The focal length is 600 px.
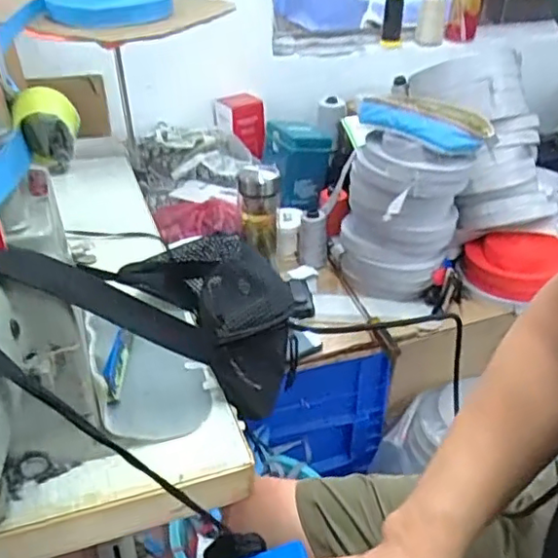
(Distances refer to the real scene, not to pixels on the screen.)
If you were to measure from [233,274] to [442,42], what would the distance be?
50.10 inches

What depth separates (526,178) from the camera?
1.096 meters

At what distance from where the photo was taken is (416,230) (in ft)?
3.386

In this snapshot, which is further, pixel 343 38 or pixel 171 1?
pixel 343 38

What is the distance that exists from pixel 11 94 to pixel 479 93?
33.74 inches

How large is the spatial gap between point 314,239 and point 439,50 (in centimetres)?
76.8

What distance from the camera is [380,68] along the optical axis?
1512mm

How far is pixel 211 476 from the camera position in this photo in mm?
442

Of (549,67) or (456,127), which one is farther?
(549,67)

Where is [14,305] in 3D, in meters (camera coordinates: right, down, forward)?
(-0.162, 0.016, 0.377)

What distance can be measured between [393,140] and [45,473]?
73.0 centimetres

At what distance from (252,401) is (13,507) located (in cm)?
20.0

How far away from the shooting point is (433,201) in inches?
39.20

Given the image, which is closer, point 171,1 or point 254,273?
point 254,273

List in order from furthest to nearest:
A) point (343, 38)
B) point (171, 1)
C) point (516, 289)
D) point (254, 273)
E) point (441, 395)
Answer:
point (343, 38) > point (441, 395) > point (516, 289) > point (171, 1) > point (254, 273)

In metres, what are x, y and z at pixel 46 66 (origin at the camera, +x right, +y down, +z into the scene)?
(-0.454, -0.414, 1.212)

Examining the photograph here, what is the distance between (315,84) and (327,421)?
2.655 ft

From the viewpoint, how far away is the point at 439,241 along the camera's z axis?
3.463 ft

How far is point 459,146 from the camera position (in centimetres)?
94.7

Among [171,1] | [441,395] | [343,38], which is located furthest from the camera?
[343,38]

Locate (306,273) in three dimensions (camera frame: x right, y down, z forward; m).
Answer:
(0.052, -0.011, 1.142)

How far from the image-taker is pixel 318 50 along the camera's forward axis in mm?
1460

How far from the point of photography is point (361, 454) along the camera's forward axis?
46.15 inches
